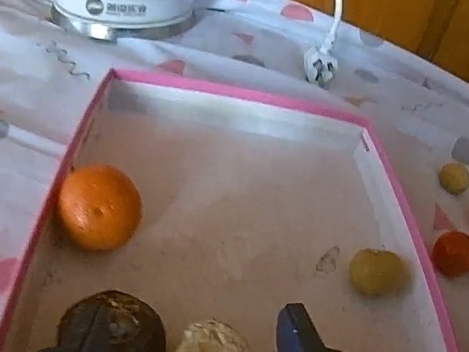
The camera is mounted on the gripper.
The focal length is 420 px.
Width-wise, the orange at column 100, row 199 comes in at 3.7 centimetres.
Looking through the camera, the orange at column 100, row 199 is about 17.7 centimetres away.
